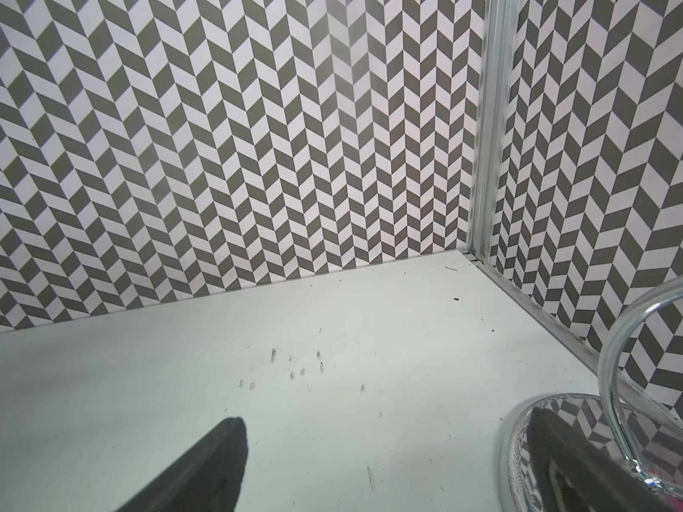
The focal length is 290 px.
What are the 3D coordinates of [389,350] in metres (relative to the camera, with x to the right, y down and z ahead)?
(0.058, 0.105, 0.333)

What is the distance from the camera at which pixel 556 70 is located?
1.071 feet

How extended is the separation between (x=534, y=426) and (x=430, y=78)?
1.484 feet

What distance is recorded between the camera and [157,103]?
384mm

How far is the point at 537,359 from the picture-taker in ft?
1.019

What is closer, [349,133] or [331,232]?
[349,133]

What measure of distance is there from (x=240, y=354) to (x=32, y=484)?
0.176m

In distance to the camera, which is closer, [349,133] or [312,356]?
[312,356]

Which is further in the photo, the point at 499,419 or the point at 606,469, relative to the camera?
the point at 499,419

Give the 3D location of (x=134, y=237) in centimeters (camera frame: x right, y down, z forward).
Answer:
(-31.2, -2.5, 45.5)

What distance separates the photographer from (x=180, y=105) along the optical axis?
0.389m

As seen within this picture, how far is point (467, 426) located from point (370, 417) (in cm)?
8.4

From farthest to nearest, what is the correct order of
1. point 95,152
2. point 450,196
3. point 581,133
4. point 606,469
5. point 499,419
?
point 450,196, point 95,152, point 581,133, point 499,419, point 606,469

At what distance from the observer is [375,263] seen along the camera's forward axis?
54.3 cm

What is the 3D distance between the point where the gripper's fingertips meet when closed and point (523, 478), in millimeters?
165

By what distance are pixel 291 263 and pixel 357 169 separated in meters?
0.190

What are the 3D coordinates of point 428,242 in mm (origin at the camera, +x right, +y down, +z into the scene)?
(170, -24, 544)

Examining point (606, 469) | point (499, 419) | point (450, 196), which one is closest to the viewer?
point (606, 469)

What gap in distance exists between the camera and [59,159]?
1.301 ft

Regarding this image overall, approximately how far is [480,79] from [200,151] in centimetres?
42.0

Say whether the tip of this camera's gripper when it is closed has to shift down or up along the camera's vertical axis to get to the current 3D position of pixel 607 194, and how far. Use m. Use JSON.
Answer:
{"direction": "up", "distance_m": 0.115}

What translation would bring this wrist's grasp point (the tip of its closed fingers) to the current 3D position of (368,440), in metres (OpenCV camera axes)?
(0.013, 0.094, 0.147)

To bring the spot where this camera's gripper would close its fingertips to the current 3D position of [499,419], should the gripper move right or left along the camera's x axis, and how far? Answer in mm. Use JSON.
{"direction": "right", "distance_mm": 130}

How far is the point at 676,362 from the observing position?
24.3 cm

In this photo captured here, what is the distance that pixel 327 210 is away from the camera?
48.5 cm

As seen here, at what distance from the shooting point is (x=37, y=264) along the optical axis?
44.8 centimetres

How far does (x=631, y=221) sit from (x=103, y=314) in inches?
26.48
